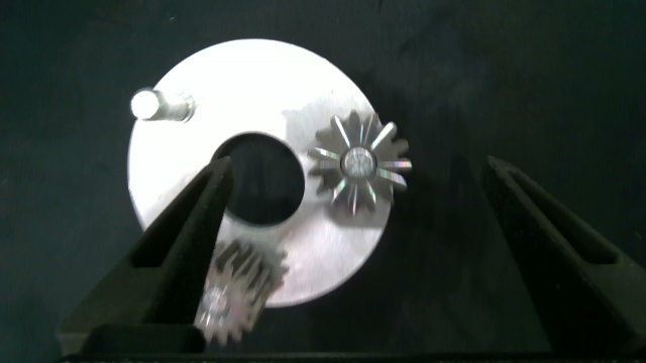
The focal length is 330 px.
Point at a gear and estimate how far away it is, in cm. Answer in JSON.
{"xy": [355, 152], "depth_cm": 11.7}
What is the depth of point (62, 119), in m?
0.18
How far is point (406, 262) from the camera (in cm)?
17.3
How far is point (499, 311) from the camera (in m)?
0.17
